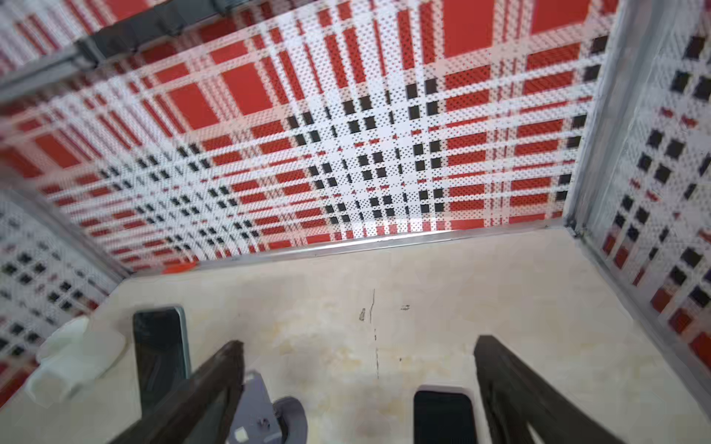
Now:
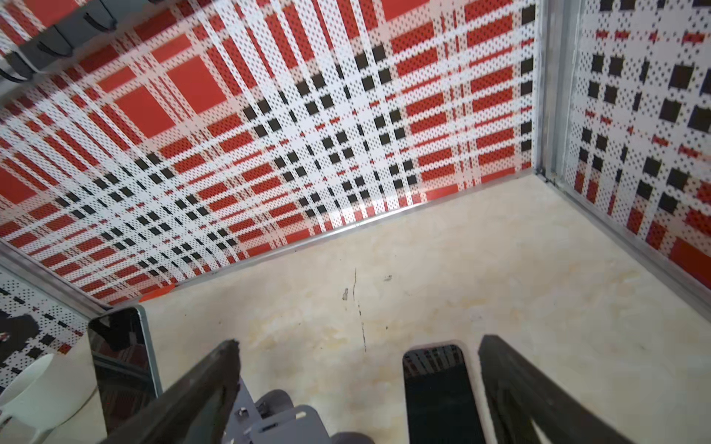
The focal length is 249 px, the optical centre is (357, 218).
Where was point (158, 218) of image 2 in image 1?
[189, 201]
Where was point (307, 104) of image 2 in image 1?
[350, 123]
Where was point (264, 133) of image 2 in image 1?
[303, 143]
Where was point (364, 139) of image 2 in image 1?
[400, 162]
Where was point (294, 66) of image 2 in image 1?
[344, 86]
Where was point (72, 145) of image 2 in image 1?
[120, 125]
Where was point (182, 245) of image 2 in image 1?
[208, 229]
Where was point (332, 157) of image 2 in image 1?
[365, 173]
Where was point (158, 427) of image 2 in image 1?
on the gripper
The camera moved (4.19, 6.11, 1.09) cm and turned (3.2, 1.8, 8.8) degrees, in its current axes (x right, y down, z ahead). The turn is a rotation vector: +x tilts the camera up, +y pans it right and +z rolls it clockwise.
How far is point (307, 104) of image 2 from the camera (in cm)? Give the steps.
Same point in image 1: (350, 123)
Lens distortion: small, but non-square pixels can throw off triangulation
Estimated depth ≈ 45.9 cm
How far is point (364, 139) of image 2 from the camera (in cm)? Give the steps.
Same point in image 1: (400, 162)
Lens distortion: small
Without the rotation = (400, 162) rotated by (-3.2, -1.8, -8.8) degrees = (384, 171)
Shift in y = 171 − 139 = 32 px
Pixels from centre = 171 − 218 = -47 px
Depth = (focal length × move down − pixels from centre × move ahead) / shift = (249 × 6.11 − (-47) × 1.09) / 32 = (1521.39 − (-51.23)) / 32 = 1572.62 / 32 = 49.1 cm
